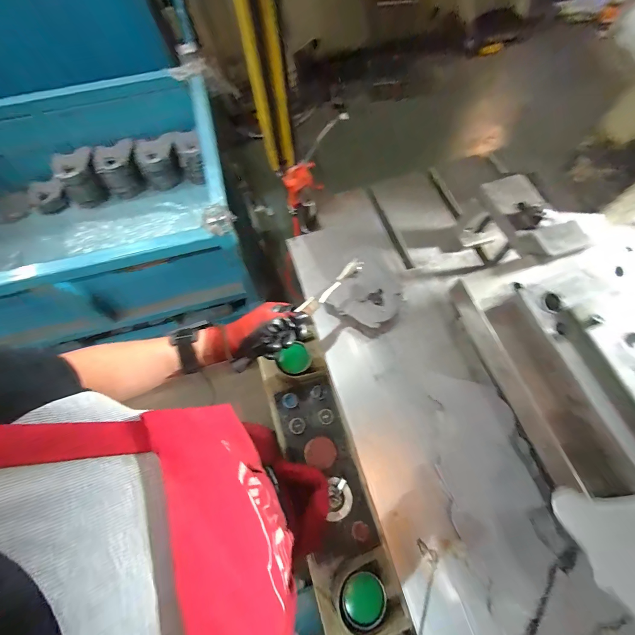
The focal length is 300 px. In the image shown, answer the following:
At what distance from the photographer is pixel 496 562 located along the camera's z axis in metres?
0.437

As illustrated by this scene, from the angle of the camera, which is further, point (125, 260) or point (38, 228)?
point (38, 228)

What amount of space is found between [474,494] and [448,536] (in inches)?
3.01

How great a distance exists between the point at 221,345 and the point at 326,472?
331 millimetres

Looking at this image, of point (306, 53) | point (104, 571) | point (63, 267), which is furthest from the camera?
point (306, 53)

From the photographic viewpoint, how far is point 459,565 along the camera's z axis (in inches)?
17.60

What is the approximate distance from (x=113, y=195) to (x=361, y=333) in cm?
106.0

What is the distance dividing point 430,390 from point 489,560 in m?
0.252

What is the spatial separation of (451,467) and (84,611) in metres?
0.479

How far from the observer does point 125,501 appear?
179 mm

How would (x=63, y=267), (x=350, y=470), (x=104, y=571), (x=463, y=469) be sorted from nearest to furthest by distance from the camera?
(x=104, y=571) → (x=463, y=469) → (x=350, y=470) → (x=63, y=267)

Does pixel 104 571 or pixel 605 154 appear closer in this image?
pixel 104 571

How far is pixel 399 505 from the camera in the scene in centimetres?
48.0

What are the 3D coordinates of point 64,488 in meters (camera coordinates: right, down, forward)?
(-0.141, 0.095, 0.165)

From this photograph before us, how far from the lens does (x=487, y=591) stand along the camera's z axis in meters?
0.431

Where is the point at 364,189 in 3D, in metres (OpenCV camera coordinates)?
(0.113, -0.311, 0.725)

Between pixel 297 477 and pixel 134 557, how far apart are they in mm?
329

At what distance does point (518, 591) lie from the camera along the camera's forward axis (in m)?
0.420

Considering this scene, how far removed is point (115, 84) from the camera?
3.050 feet

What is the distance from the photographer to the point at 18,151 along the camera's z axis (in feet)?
3.085

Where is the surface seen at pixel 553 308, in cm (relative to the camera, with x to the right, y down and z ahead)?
(30.4, -1.2, 38.3)

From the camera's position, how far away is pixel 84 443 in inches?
7.34

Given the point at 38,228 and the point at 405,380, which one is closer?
the point at 405,380
